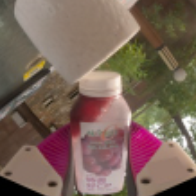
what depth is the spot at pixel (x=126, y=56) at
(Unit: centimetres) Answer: Roughly 59.5 centimetres
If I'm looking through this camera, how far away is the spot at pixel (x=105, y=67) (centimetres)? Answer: Roughly 62.7 centimetres
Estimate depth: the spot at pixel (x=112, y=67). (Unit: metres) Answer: Roughly 0.613 metres
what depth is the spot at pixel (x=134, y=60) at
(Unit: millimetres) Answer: Roughly 604 millimetres
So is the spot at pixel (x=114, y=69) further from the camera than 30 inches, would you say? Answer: No
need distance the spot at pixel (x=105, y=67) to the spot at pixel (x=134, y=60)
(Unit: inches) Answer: Roughly 4.7 inches
